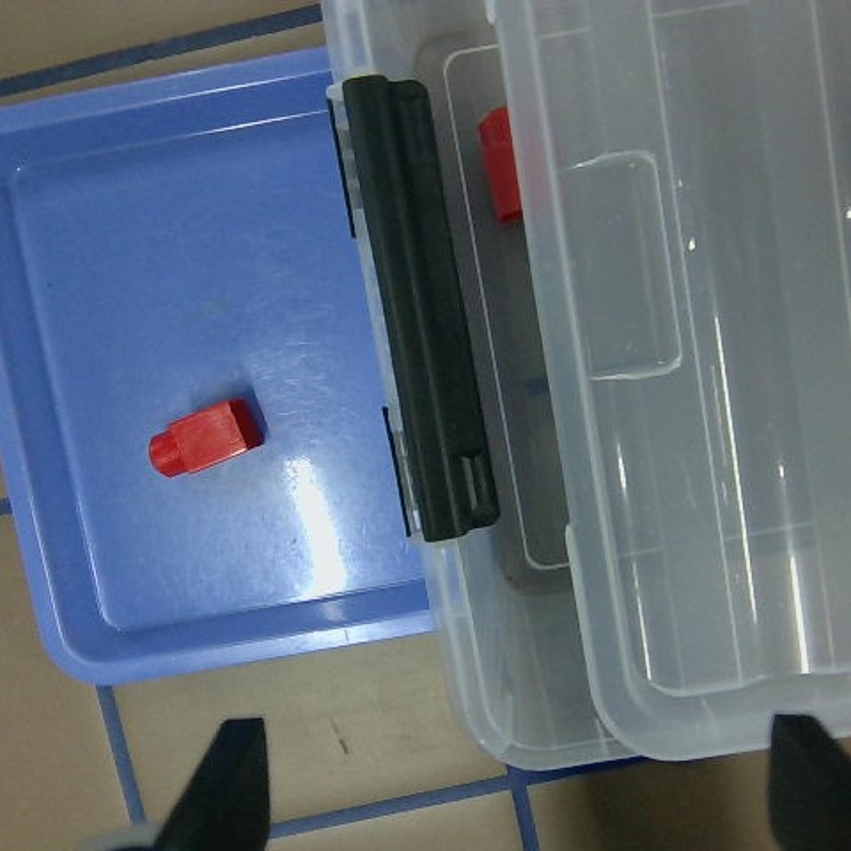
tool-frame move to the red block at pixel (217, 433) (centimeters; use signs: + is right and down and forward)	[-15, -2, +31]
